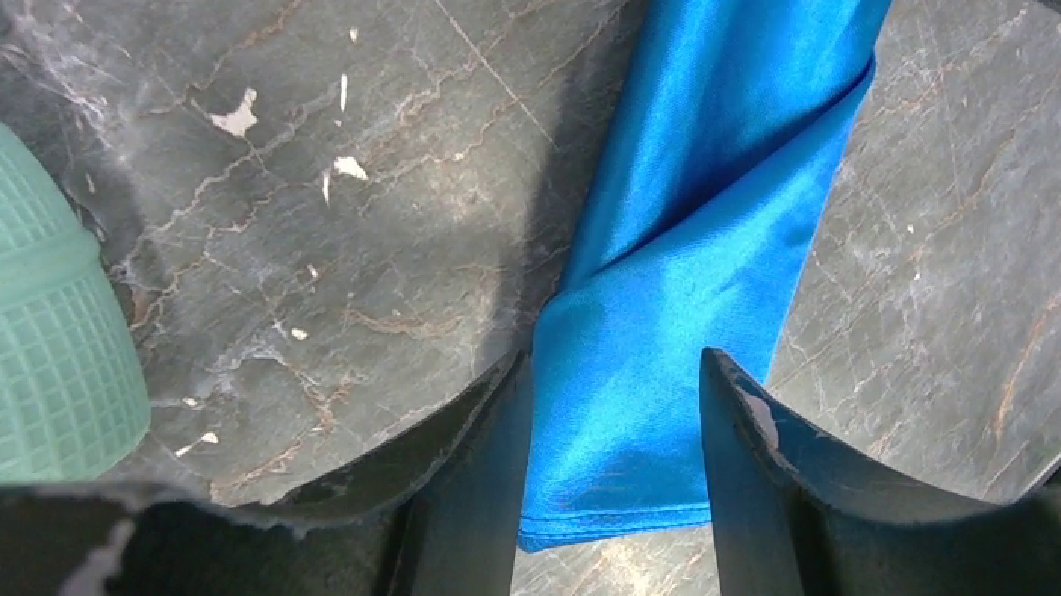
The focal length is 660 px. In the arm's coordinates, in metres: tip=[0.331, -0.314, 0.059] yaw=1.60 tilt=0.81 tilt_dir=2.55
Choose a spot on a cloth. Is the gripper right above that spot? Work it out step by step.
Cloth: at (751, 71)
Spot straight below the gripper: (557, 329)
Offset right in the picture ≈ 0.060 m
Offset up in the picture ≈ 0.066 m
Picture right, in the arm's axes = (cos(yaw), sin(yaw)) = (cos(1.60), sin(1.60)) = (-0.029, 1.000)
Picture up, in the arm's axes = (-sin(yaw), cos(yaw)) = (-1.000, -0.029)
Move = offset right · picture right + offset up · picture up = 0.060 · (-0.029, 1.000) + 0.066 · (-1.000, -0.029) = (-0.068, 0.058) m
Goal = tip + move = (0.331, -0.314) + (-0.068, 0.058) = (0.263, -0.256) m
Distance to move = √((-0.068)² + 0.058²) = 0.089 m
Lined up (within 0.02 m)? 0.089 ≥ 0.02, so no
